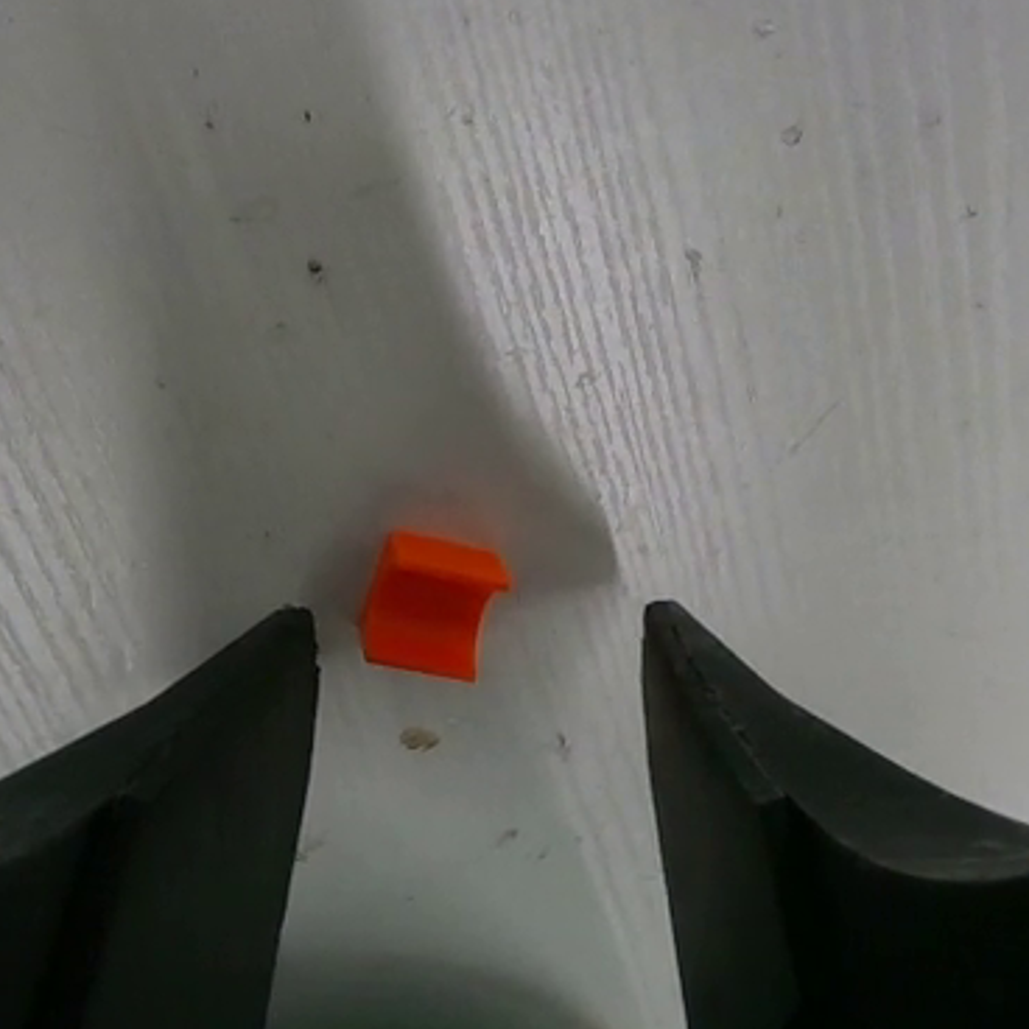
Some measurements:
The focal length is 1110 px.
depth of the tiny orange lego near (x=432, y=602):
6 inches
